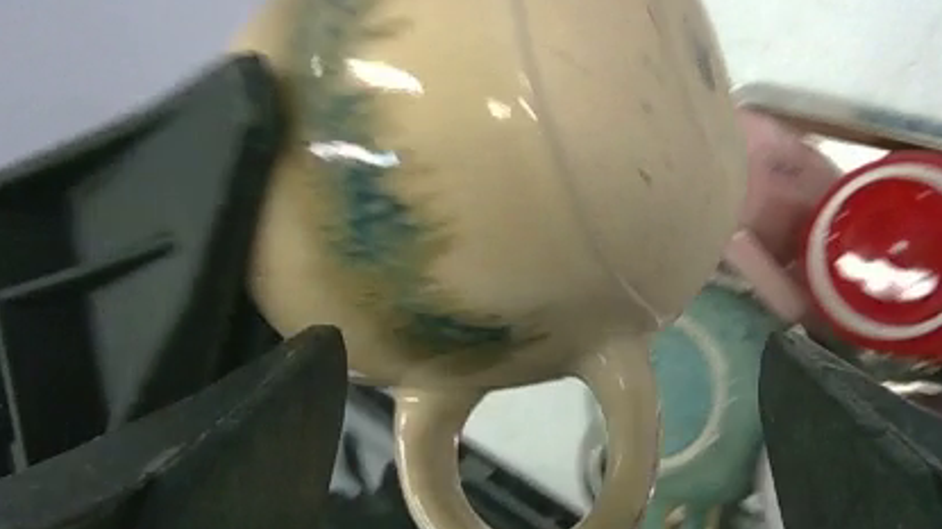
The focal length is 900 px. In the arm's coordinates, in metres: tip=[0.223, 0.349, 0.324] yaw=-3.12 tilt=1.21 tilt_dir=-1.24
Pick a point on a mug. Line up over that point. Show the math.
Mug: pixel (509, 130)
Spot straight below the gripper: (603, 357)
Gap right in the image ~ 0.005 m (measured parallel to the ground, though from here the point appears left of the landing spot)
Gap up in the image ~ 0.033 m
Image right, in the arm's axes = (cos(yaw), sin(yaw)) = (cos(-3.12), sin(-3.12)) = (-1.000, -0.022)
Image up, in the arm's axes = (-sin(yaw), cos(yaw)) = (0.022, -1.000)
Move = gap right * image right + gap up * image up = 0.005 * (-1.000, -0.022) + 0.033 * (0.022, -1.000) = (-0.004, -0.033) m
Goal = tip + move = (0.223, 0.349) + (-0.004, -0.033) = (0.219, 0.316) m
Length of the move = sqrt((-0.004)**2 + (-0.033)**2) = 0.033 m
Lined up before moving (within 0.02 m)? 0.033 >= 0.02, so no
